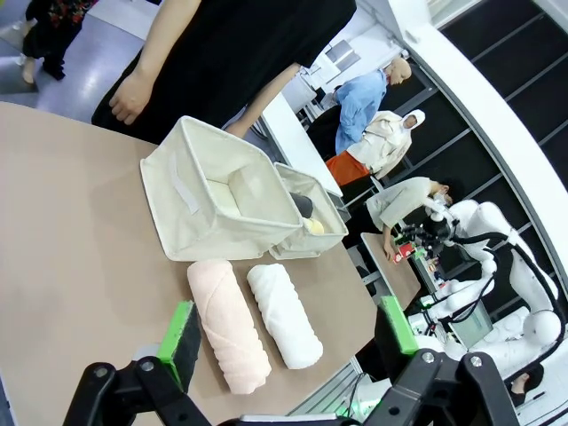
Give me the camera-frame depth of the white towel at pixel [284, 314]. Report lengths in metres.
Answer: 0.578 m
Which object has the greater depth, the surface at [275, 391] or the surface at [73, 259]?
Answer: the surface at [275, 391]
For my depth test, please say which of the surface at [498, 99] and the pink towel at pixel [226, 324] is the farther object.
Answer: the surface at [498, 99]
